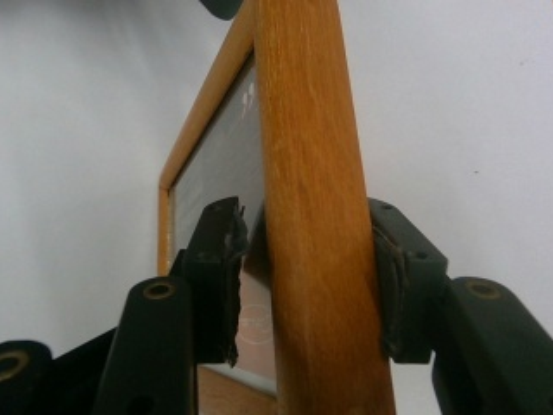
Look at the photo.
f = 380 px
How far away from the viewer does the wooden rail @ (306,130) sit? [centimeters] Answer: About 8.8 centimeters.
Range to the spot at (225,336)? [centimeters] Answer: 7.8 centimeters.
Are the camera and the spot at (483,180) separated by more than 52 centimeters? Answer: No
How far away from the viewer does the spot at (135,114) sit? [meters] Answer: It's roughly 0.261 meters from the lens.
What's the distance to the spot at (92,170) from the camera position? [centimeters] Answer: Its depth is about 24.9 centimeters.
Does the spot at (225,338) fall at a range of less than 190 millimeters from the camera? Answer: Yes
